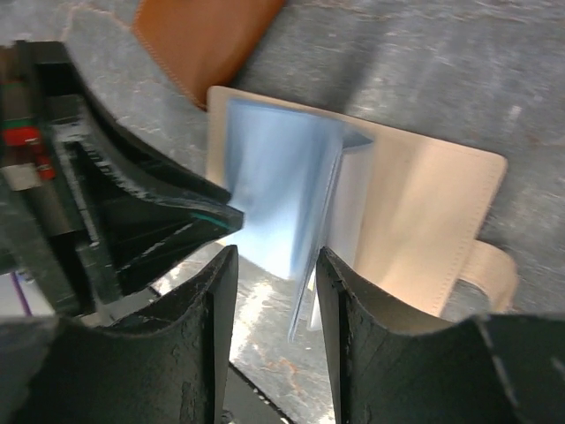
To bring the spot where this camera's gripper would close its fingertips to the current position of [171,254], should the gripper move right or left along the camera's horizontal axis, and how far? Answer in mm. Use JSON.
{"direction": "left", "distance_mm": 57}

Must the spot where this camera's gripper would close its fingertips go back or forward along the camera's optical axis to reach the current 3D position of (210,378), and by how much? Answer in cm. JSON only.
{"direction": "back", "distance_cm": 6.4}

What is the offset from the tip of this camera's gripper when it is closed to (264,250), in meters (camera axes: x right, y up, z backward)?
(-0.008, -0.006, -0.067)

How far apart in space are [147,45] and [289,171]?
123 millimetres

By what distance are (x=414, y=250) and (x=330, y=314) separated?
8.9 centimetres

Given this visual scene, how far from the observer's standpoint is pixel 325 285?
0.377ft

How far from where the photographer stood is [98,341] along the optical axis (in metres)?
0.040

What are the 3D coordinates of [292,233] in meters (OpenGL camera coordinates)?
(0.007, -0.012, -0.201)

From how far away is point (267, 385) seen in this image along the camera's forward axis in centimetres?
25.6

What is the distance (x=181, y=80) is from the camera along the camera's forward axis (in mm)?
210

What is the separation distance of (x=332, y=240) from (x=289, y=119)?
2.74 inches

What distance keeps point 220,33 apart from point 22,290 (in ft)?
1.328

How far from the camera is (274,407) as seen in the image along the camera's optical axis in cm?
25.7

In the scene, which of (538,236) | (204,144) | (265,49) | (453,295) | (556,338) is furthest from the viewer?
(204,144)

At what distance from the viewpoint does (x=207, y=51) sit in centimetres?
19.8

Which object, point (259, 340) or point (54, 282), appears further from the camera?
point (259, 340)

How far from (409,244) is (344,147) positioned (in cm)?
5.9

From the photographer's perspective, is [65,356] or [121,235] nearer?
[65,356]

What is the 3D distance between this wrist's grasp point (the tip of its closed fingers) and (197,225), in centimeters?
5.8

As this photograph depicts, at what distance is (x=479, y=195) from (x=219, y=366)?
0.133 m

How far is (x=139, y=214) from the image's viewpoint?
15.7cm

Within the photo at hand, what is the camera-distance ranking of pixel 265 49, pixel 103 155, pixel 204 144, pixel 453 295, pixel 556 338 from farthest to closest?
pixel 204 144 → pixel 265 49 → pixel 453 295 → pixel 103 155 → pixel 556 338

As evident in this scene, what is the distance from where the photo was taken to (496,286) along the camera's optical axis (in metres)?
0.164

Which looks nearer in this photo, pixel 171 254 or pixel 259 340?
pixel 171 254

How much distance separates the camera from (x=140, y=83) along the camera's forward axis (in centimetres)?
24.9

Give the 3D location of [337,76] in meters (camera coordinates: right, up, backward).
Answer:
(0.029, 0.071, -0.179)

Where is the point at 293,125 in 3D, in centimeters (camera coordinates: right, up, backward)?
(0.7, 4.7, -18.5)
